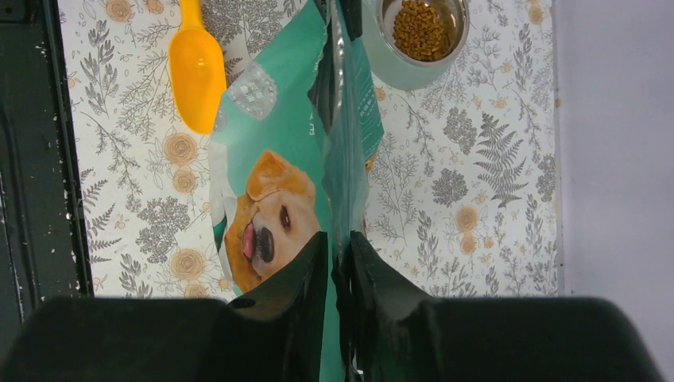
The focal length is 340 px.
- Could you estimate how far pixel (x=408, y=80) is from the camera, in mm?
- I'd say 481 mm.
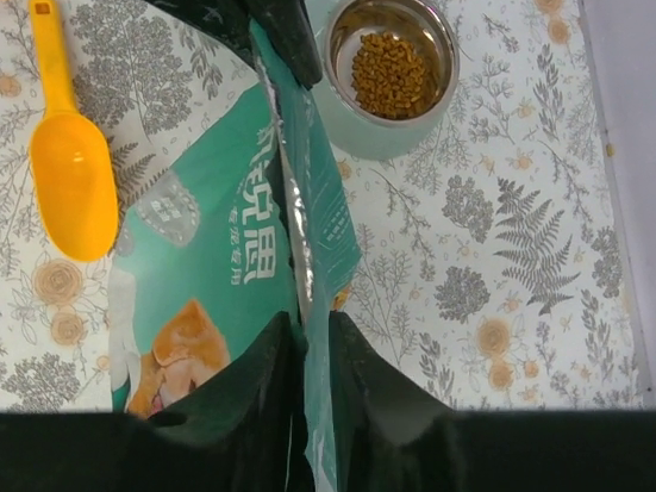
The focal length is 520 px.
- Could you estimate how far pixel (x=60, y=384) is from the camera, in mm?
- I'd say 432 mm.
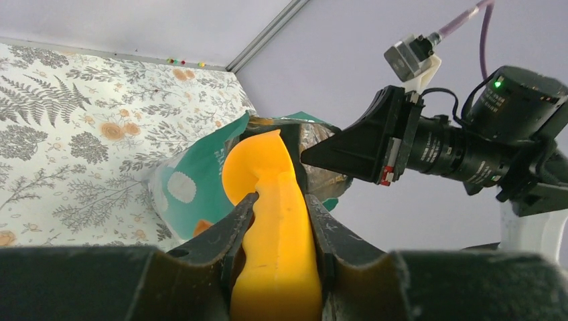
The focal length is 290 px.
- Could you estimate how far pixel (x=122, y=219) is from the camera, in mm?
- I'd say 470 mm.
